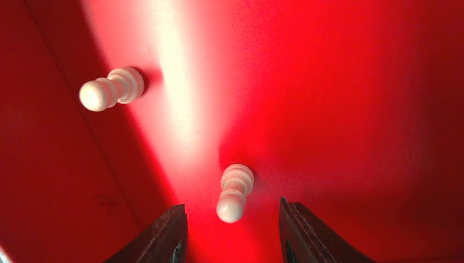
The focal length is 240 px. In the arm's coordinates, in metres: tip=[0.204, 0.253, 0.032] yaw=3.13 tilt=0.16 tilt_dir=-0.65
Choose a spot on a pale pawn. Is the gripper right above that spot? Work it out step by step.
Pale pawn: pixel (235, 192)
Spot straight below the gripper: (237, 217)
Gap right in the image ≈ -0.002 m
Gap up in the image ≈ 0.009 m
Image right, in the arm's axes = (cos(yaw), sin(yaw)) = (cos(3.13), sin(3.13)) = (-1.000, 0.012)
Image up, in the arm's axes = (-sin(yaw), cos(yaw)) = (-0.012, -1.000)
Move = gap right * image right + gap up * image up = -0.002 * (-1.000, 0.012) + 0.009 * (-0.012, -1.000) = (0.002, -0.009) m
Goal = tip + move = (0.204, 0.253) + (0.002, -0.009) = (0.206, 0.244) m
Length of the move = sqrt(0.002^2 + (-0.009)^2) = 0.009 m
Lined up (within 0.02 m)? 0.009 < 0.02, so yes
